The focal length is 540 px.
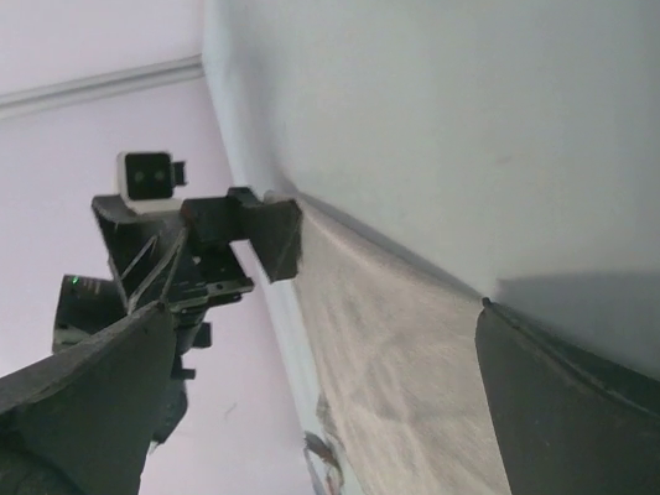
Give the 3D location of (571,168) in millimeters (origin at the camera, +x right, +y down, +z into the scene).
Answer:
(47, -15, 103)

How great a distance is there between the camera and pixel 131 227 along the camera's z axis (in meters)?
0.372

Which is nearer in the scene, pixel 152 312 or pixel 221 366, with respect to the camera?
pixel 152 312

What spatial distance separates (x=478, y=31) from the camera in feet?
0.391

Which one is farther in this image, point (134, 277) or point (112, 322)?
point (112, 322)

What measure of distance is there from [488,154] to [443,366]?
0.304 ft

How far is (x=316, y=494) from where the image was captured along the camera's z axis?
3.450ft

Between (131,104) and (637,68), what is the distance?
908 millimetres

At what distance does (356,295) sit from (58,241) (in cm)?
75.5

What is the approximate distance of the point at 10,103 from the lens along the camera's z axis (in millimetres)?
828

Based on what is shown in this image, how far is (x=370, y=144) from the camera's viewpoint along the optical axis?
0.682 ft

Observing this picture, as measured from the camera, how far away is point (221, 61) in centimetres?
61.7

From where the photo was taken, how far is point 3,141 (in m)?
0.841

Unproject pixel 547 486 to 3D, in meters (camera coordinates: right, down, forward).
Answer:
(0.042, 0.046, 0.102)

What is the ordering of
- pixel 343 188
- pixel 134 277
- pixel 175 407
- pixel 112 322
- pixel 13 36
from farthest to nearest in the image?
pixel 13 36 → pixel 175 407 → pixel 112 322 → pixel 134 277 → pixel 343 188

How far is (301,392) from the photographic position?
792 mm

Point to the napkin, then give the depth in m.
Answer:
[396, 370], 0.252 m

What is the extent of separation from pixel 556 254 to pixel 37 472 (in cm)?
10.4
